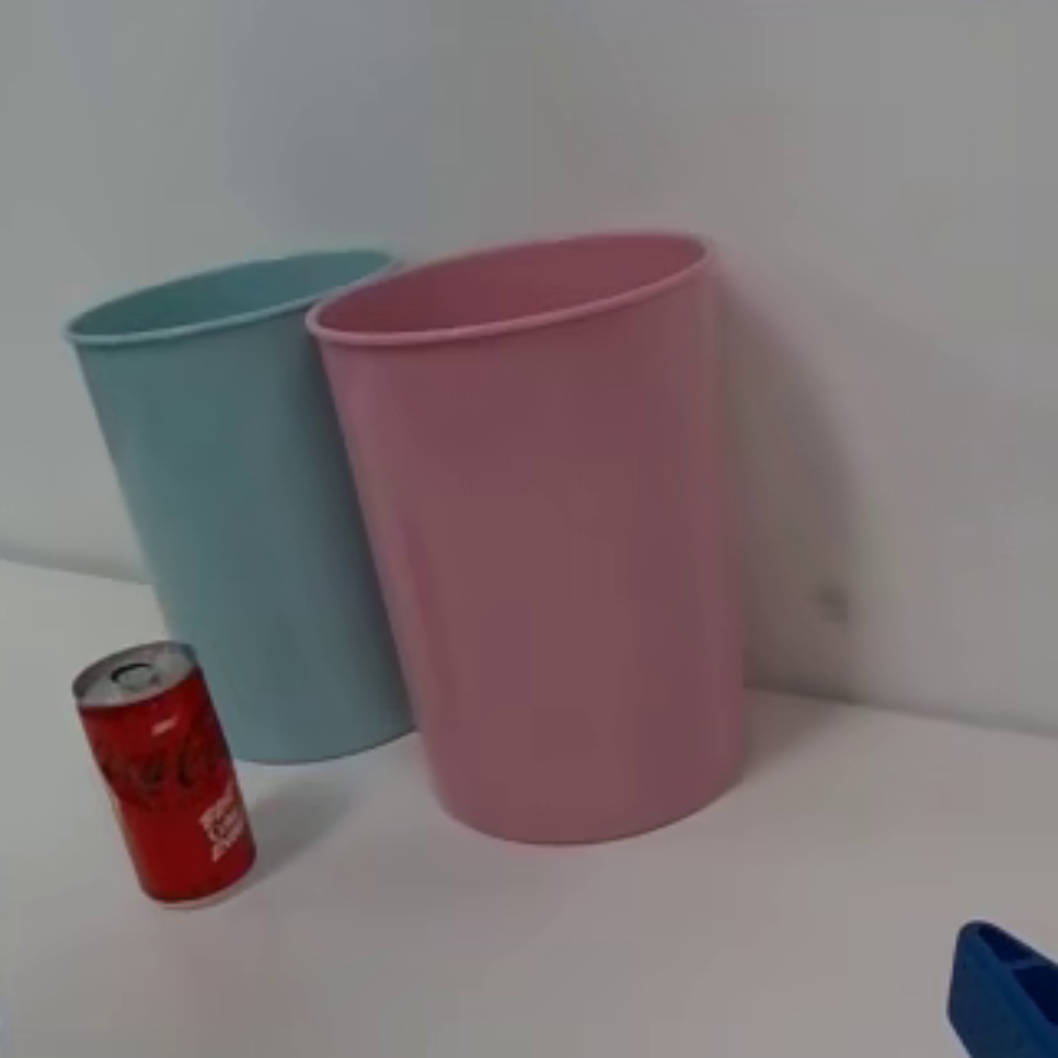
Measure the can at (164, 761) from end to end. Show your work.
Real size ≈ 10.8 cm
Endpoints: (125, 652), (212, 893)
Size in the image = √((212 − 125)² + (893 − 652)²) = 256 px
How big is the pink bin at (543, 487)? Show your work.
Real size ≈ 26.2 cm
Endpoints: (503, 247), (602, 837)
Size in the image = √((602 − 503)² + (837 − 247)²) = 598 px
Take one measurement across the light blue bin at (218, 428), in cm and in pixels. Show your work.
Real size ≈ 26.2 cm
Endpoints: (226, 266), (248, 758)
Size in the image = √((248 − 226)² + (758 − 266)²) = 492 px
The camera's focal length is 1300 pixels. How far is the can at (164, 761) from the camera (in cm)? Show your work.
Depth = focal length × real size ÷ size in the image = 1300 × 10.8 ÷ 256 = 54.8 cm
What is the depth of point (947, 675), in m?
0.571
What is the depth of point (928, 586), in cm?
55.8
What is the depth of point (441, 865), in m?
0.545
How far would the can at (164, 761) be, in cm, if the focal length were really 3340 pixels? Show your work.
Depth = focal length × real size ÷ size in the image = 3340 × 10.8 ÷ 256 = 140.9 cm
